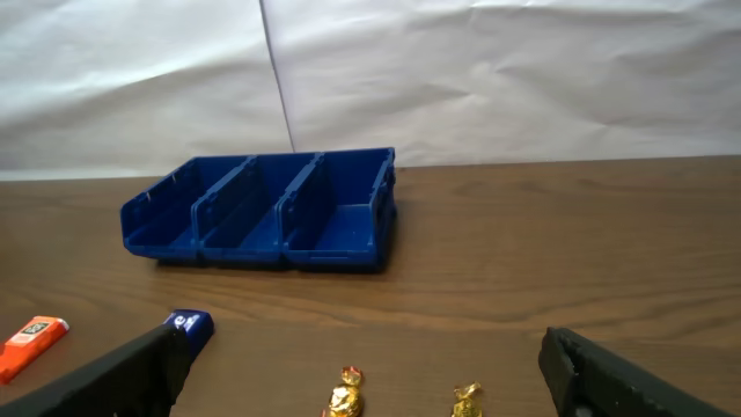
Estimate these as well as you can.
Question: Do we move right or left to line up with the gold candies at x=345, y=393?
Answer: left

Question: What forward advance puts the fingertips level with the gold candies at x=345, y=393 in centimeters?
Answer: 9.8

Question: how far ahead of the gripper tips is the orange box at x=32, y=345 along its axis
Measure in centimeters.
Answer: 16.8

Question: Side offset from my fingertips to the orange box at x=32, y=345 in centimeters? Positive means right.
Answer: -31.2

Question: What up/down adjustment of the end effector, in its own frame, centers it on the gold candies at x=345, y=393 in centimeters? Positive means up.
Answer: -16.1

